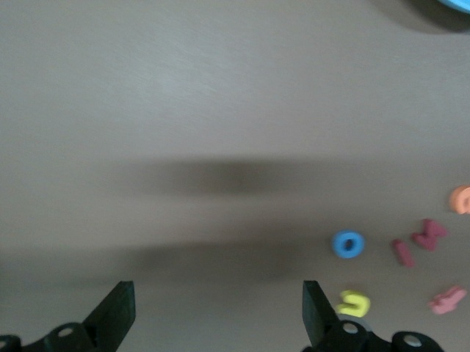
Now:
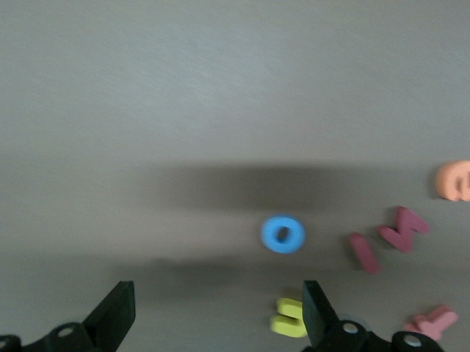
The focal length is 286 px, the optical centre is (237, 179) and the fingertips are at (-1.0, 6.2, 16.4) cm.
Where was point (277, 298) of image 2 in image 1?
[341, 291]
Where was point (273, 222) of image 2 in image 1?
[341, 236]
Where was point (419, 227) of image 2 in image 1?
[440, 233]
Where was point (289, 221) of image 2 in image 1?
[353, 234]
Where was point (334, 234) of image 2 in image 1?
[383, 241]
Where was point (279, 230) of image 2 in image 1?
[346, 242]
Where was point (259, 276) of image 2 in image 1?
[329, 276]
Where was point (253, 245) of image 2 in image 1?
[323, 253]
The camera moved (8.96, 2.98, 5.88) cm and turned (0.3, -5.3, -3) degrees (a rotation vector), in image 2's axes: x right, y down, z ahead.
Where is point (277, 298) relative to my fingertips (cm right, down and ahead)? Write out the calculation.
In image 1: (341, 291)
Lens distortion: small
With the camera's turn undone = (341, 291) rotated by (-0.3, 5.3, 3) degrees = (366, 303)
Disparity in x = 366 - 277 = 89 px
Pixels from centre = 366 - 237 = 129 px
Depth = (focal length * move right - pixels from centre * move ahead) / disparity = (286 * 8.96 - 129 * 5.88) / 89 = (2562.56 - 758.52) / 89 = 1804.04 / 89 = 20.3 cm
Right of the camera = (x - centre x) * depth / focal length = (277 - 237) * 20.3 / 286 = 2.8 cm
Down from the camera = (y - centre y) * depth / focal length = (298 - 179) * 20.3 / 286 = 8.4 cm
Offset = (right, down, depth) - fingertips = (2.8, 8.4, 20.3) - (-1.0, 6.2, 16.4) = (3.8, 2.2, 3.9) cm
If I closed now, would that point be between the fingertips? no
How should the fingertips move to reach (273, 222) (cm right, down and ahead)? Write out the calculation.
In image 1: (341, 236)
Lens distortion: small
With the camera's turn undone = (341, 236) rotated by (-0.3, 5.3, 3) degrees = (369, 246)
Disparity in x = 369 - 273 = 96 px
Pixels from centre = 369 - 237 = 132 px
Depth = (focal length * move right - pixels from centre * move ahead) / disparity = (286 * 8.96 - 132 * 5.88) / 96 = (2562.56 - 776.16) / 96 = 1786.4 / 96 = 18.6 cm
Right of the camera = (x - centre x) * depth / focal length = (273 - 237) * 18.6 / 286 = 2.3 cm
Down from the camera = (y - centre y) * depth / focal length = (222 - 179) * 18.6 / 286 = 2.8 cm
Offset = (right, down, depth) - fingertips = (2.3, 2.8, 18.6) - (-1.0, 6.2, 16.4) = (3.3, -3.4, 2.2) cm
If I closed now, would that point be between the fingertips? no
